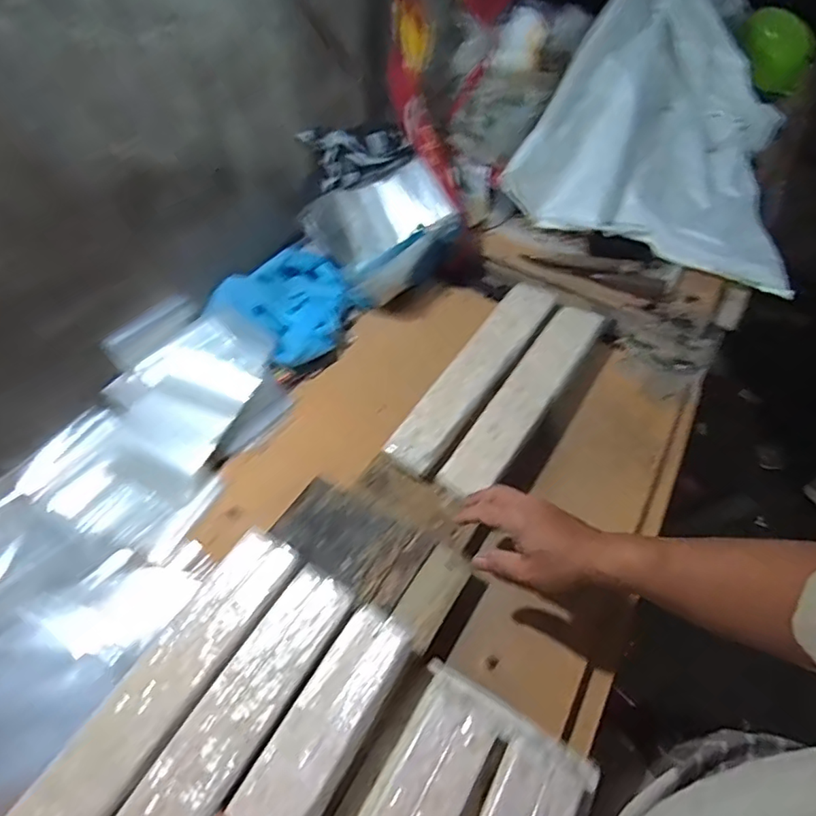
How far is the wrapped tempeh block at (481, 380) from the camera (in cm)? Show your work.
Edges: (539, 288), (403, 467)
Real size ≈ 31.8 cm
Apparent size = √((539 - 403)² + (467 - 288)²) = 225 px
Focal length ≈ 540 px
Depth = focal length × real size / apparent size = 540 × 31.8 / 225 = 76.3 cm
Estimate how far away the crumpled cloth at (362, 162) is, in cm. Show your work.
Edges: (315, 172), (413, 148)
Real size ≈ 16.3 cm
Apparent size = √((413 - 315)² + (172 - 148)²) = 101 px
Depth = focal length × real size / apparent size = 540 × 16.3 / 101 = 87.1 cm
